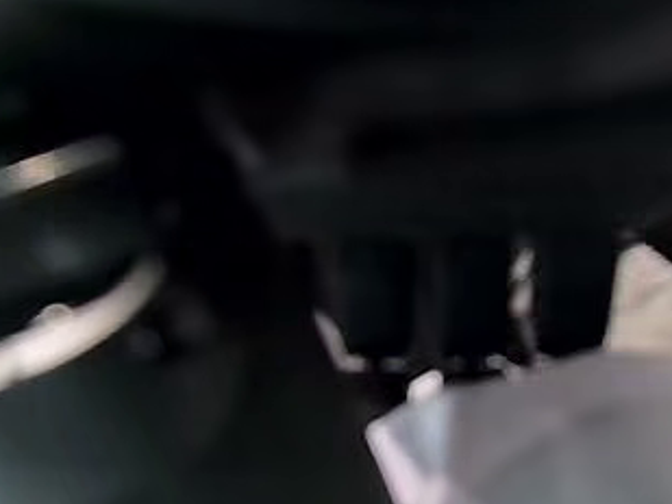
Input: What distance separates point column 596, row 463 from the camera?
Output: 3.2 in
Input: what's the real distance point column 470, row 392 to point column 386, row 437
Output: 0.5 in
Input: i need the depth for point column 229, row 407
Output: 2.1 in
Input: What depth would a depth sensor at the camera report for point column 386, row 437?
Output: 3.4 in
